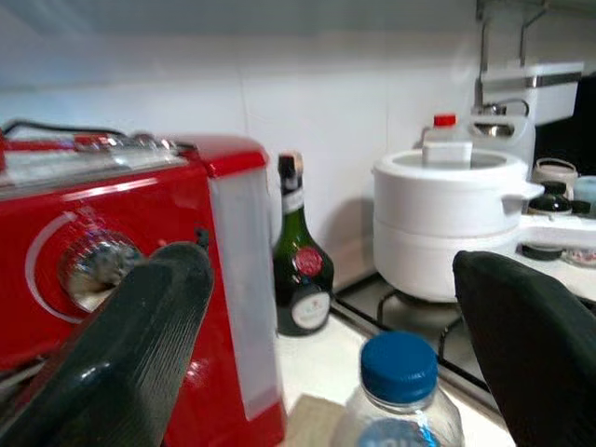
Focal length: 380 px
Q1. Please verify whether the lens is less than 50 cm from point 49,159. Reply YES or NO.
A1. YES

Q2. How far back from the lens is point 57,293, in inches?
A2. 8.2 in

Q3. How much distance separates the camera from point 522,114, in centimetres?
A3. 76.8 cm

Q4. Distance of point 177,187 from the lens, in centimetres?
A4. 23.3 cm

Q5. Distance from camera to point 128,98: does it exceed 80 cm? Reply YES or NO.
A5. NO

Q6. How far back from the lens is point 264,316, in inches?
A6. 12.0 in

